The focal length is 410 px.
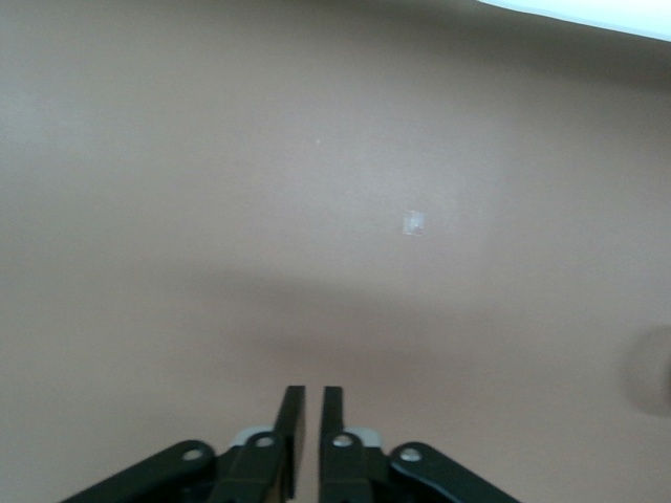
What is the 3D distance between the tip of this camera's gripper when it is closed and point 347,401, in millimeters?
397

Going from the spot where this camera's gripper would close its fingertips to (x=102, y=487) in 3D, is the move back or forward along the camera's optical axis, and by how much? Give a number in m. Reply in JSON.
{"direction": "back", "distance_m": 0.069}

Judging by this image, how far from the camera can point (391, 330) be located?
20.79 inches

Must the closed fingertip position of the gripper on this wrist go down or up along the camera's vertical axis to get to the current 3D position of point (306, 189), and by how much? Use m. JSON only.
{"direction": "up", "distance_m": 0.147}

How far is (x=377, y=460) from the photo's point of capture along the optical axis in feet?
0.378

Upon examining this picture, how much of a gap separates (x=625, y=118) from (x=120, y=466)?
80.5 cm

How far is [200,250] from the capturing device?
0.532 metres

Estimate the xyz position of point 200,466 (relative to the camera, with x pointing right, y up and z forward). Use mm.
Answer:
(-36, -55, 105)

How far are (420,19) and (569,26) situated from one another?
0.178 meters

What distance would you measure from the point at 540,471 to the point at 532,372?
0.136 metres

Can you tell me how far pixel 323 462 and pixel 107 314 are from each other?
1.764ft

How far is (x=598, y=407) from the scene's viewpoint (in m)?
0.523

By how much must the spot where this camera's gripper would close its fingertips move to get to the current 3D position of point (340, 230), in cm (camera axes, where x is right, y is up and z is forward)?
(1.2, 9.5, 35.5)

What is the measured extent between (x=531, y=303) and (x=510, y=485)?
0.812 feet

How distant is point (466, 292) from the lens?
0.519 meters

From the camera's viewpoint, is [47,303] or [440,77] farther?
[47,303]

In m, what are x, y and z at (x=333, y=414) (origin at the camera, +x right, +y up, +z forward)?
(-0.002, -0.053, 0.136)

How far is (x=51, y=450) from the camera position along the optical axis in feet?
1.867

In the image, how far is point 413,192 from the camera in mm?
511

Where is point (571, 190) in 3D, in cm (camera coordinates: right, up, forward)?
(28.9, 8.2, 50.0)

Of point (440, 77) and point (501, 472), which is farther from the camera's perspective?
point (501, 472)

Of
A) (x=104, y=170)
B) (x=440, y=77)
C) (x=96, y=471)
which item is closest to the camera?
(x=440, y=77)

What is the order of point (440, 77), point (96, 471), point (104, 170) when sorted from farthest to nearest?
point (96, 471)
point (104, 170)
point (440, 77)

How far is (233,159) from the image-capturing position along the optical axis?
51.9cm

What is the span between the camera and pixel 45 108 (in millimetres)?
525

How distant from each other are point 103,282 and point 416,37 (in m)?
0.514
